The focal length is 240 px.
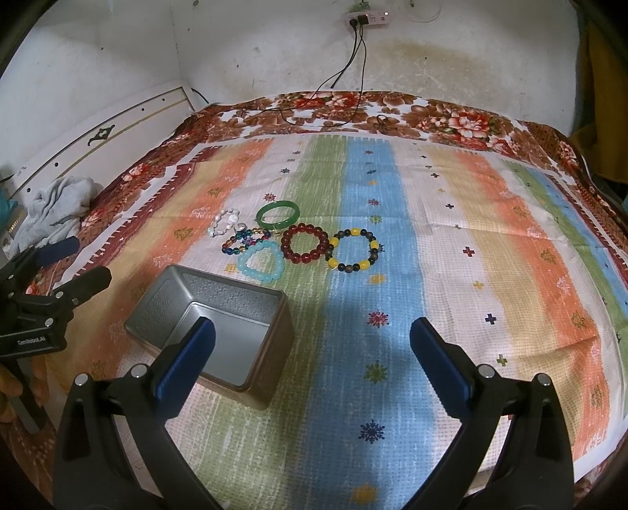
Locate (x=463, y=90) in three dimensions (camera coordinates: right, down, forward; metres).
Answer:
(0.674, -0.738, 0.739)

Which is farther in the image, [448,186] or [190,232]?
[448,186]

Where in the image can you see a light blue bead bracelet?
(261, 261)

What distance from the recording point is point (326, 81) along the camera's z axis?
0.900m

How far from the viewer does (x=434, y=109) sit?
0.743 m

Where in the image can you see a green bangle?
(277, 212)

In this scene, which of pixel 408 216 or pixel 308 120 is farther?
pixel 308 120

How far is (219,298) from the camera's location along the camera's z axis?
245mm

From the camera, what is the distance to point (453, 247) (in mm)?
315

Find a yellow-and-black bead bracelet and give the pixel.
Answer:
(353,251)

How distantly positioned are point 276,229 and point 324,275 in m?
0.121

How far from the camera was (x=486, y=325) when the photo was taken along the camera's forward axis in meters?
0.219

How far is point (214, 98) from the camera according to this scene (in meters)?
1.039

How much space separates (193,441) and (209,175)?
1.829ft

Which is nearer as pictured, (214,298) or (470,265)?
(214,298)

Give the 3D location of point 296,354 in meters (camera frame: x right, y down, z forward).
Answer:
(-0.017, 0.102, 0.228)

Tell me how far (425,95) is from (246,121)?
0.794 meters

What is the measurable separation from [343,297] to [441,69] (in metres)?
1.096

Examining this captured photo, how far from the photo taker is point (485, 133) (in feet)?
2.188

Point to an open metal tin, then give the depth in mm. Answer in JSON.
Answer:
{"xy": [220, 325], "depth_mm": 251}

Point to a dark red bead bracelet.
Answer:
[305, 241]

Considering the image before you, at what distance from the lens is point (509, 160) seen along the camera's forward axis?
1.883 ft

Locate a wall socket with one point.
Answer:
(371, 15)
